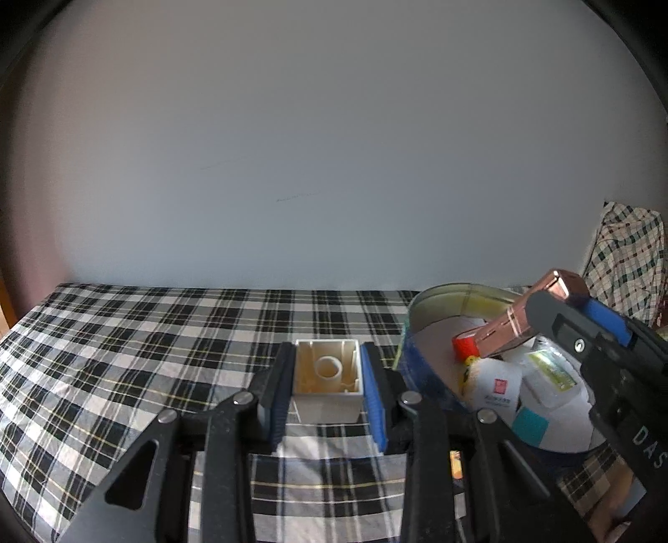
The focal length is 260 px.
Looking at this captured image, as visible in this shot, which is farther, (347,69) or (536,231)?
(536,231)

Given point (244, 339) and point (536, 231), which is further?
point (536, 231)

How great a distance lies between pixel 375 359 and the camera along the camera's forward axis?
0.102 meters

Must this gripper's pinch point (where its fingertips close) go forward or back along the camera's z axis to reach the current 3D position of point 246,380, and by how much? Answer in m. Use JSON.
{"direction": "forward", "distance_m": 0.092}

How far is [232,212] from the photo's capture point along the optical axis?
0.340m

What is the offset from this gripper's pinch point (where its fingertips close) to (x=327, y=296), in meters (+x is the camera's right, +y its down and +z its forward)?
(0.001, -0.019, 0.254)

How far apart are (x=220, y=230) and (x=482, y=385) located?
367 mm

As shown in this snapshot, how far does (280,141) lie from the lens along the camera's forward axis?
30.4cm

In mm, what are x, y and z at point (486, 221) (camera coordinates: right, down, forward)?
(281, -114, 376)

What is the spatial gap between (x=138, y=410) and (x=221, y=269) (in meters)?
0.252

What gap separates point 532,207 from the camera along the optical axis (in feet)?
1.206

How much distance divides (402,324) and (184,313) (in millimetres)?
297

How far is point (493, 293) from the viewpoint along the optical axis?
0.294 meters

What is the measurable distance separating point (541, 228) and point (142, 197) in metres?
0.754

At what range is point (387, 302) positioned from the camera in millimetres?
380

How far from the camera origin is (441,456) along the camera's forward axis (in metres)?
0.050

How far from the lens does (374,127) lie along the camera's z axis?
302 millimetres

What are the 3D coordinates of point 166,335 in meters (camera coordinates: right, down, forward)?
(-0.195, 0.060, 0.264)

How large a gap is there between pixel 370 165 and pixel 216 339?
304 mm

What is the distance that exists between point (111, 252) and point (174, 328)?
0.767ft

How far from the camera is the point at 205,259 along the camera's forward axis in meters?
0.364

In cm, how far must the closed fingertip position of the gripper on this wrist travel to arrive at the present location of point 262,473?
10.7

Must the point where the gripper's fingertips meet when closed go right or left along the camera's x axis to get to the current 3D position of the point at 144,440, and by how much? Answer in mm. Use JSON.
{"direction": "left", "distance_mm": 53}

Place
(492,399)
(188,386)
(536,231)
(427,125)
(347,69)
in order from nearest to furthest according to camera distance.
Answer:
(492,399)
(188,386)
(347,69)
(427,125)
(536,231)

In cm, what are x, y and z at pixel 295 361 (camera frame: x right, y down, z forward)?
(-1.4, 3.3, 10.9)

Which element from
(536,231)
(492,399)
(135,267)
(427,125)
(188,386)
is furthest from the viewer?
(536,231)

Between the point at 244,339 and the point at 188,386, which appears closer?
the point at 188,386
